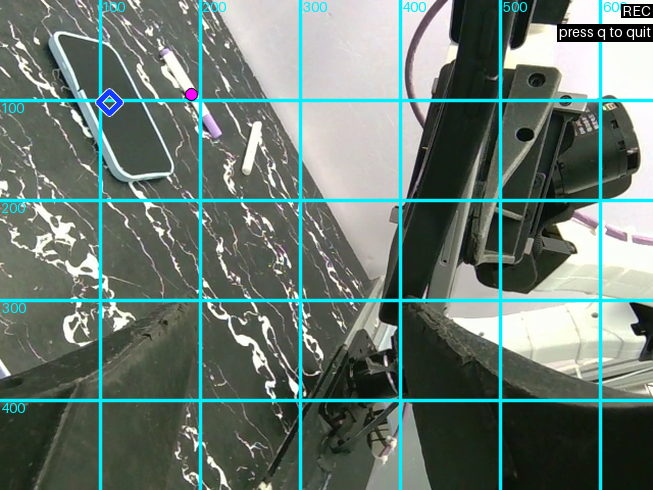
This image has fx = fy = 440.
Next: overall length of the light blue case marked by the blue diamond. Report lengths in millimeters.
~154 millimeters.

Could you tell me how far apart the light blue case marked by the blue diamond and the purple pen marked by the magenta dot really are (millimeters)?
~152 millimeters.

